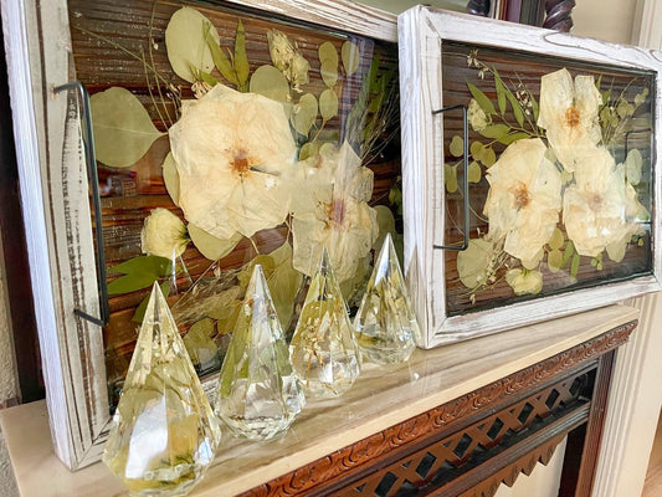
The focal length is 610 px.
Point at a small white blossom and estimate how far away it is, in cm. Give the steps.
Pixel: (163, 234)
Edges: (150, 213), (176, 256)
Size in pixels = sqrt((176 - 150)^2 + (256 - 213)^2) = 50 px
Physical size ≈ 3.1 cm
Distance = focal length * physical size / size in pixels = 610 * 3.1 / 50 = 37.8 cm
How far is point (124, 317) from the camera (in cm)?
36.8
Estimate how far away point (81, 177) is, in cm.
33.3
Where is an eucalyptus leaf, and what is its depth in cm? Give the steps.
Pixel: (283, 282)
Edges: (283, 244), (285, 327)
Size in pixels = sqrt((285 - 283)^2 + (327 - 244)^2) = 83 px
Physical size ≈ 6.1 cm
Distance = focal length * physical size / size in pixels = 610 * 6.1 / 83 = 44.8 cm
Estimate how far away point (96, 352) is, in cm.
34.9
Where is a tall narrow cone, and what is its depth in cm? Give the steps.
Pixel: (258, 370)
Edges: (256, 265), (260, 439)
Size in pixels = sqrt((260 - 256)^2 + (439 - 265)^2) = 174 px
Physical size ≈ 10.7 cm
Distance = focal length * physical size / size in pixels = 610 * 10.7 / 174 = 37.5 cm
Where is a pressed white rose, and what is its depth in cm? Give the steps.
Pixel: (232, 162)
Edges: (226, 87), (235, 235)
Size in pixels = sqrt((235 - 226)^2 + (235 - 87)^2) = 148 px
Physical size ≈ 9.7 cm
Distance = focal length * physical size / size in pixels = 610 * 9.7 / 148 = 40.0 cm
